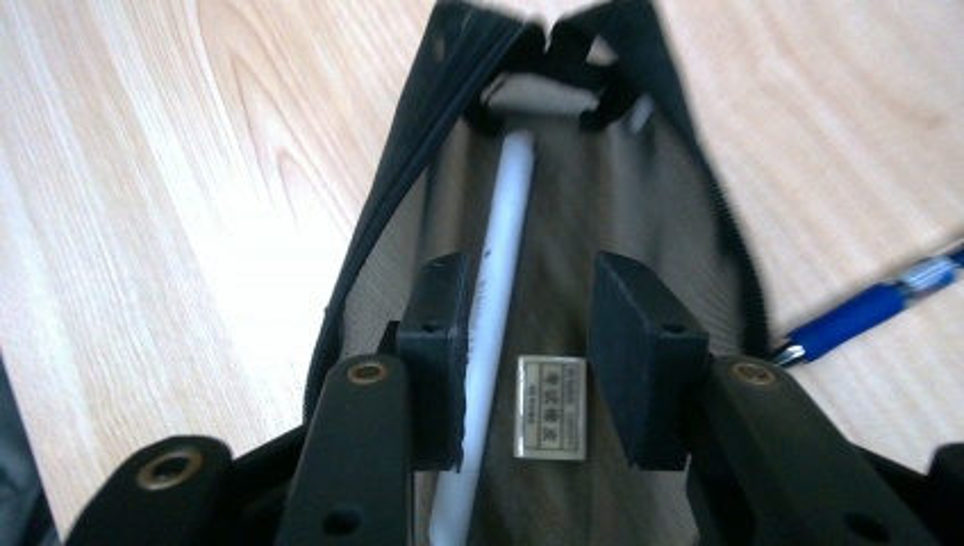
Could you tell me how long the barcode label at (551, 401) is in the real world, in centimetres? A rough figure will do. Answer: Approximately 3 centimetres
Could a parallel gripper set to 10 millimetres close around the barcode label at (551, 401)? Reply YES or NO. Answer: NO
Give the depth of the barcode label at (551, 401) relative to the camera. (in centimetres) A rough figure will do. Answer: Approximately 17 centimetres
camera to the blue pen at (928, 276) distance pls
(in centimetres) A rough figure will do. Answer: Approximately 16 centimetres
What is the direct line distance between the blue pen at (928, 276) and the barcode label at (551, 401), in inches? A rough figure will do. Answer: Approximately 5 inches
